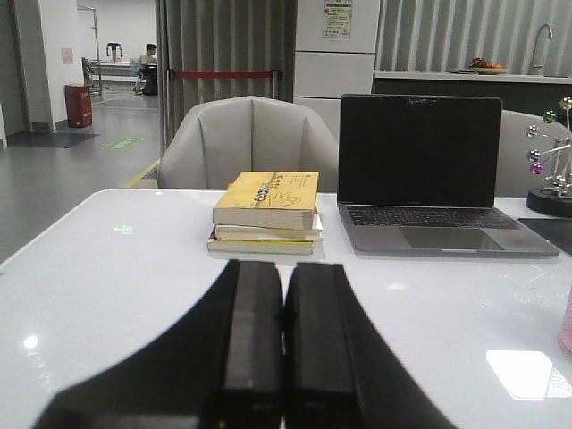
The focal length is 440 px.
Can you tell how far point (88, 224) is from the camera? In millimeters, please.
Depth: 715 mm.
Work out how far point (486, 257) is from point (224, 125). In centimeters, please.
Looks like 74.5 cm.
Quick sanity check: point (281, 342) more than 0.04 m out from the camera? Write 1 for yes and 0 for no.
1
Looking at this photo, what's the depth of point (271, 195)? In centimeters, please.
Approximately 68.2 cm.
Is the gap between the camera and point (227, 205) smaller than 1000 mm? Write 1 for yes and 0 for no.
1
